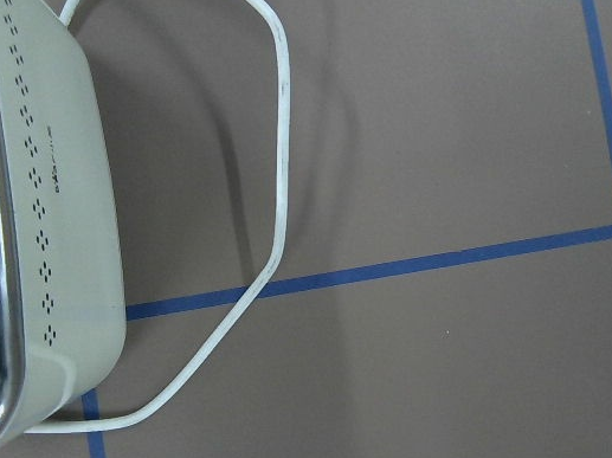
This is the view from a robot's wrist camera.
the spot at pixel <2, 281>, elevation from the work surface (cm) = 17.7
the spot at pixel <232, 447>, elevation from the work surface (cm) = 0.0
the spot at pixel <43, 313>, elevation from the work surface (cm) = 15.0
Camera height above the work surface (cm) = 38.4
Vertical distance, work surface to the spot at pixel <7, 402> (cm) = 17.5
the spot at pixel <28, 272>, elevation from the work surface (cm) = 16.1
